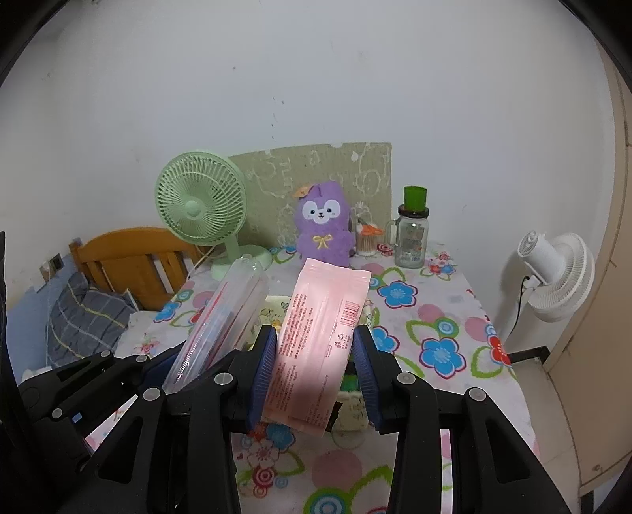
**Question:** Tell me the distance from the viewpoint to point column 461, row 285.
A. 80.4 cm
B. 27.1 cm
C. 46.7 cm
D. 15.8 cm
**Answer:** C

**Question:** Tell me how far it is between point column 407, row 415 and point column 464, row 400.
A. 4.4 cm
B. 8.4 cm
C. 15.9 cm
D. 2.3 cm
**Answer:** D

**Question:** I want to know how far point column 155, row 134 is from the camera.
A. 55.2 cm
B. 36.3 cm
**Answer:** A

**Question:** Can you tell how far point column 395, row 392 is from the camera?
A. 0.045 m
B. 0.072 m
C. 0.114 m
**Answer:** B

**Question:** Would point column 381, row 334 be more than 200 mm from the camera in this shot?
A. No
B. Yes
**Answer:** B

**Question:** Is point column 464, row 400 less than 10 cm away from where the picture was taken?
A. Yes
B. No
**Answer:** A

